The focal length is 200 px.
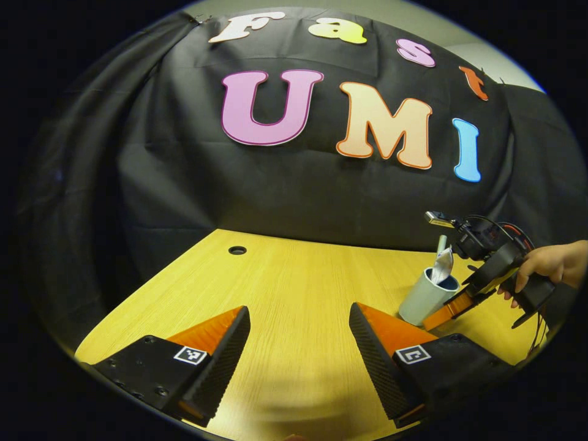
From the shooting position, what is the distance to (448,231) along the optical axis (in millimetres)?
608

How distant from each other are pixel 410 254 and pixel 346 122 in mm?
552

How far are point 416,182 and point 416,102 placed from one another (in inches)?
13.00

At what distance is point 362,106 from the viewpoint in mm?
476

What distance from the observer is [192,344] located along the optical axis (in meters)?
0.077

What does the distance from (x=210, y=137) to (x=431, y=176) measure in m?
0.740

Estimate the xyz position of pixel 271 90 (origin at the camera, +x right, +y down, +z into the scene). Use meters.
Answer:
(-0.071, -0.440, 0.459)

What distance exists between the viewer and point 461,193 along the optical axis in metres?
0.544

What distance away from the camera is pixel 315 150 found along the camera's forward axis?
21.19 inches

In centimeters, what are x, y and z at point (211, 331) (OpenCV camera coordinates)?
(-5.2, 7.7, 9.5)

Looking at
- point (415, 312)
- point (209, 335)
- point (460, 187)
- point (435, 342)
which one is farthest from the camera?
point (460, 187)

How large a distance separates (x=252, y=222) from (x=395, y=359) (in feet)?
2.011

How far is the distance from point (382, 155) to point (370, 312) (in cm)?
55.6

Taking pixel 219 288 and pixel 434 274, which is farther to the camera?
pixel 219 288

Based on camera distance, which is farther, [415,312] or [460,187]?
[460,187]

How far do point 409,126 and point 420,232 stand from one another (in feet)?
1.417

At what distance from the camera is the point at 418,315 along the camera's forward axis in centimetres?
25.5

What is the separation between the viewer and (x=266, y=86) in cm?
45.4

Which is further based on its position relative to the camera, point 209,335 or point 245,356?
point 245,356

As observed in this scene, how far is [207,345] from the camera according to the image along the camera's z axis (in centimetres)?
7.9

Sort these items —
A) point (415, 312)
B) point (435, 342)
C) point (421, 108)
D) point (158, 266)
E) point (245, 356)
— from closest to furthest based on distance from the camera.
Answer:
point (435, 342)
point (245, 356)
point (415, 312)
point (421, 108)
point (158, 266)

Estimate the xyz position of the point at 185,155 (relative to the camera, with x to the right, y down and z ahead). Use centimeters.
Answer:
(-35.4, -24.2, 53.7)

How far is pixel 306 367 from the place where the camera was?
0.204m
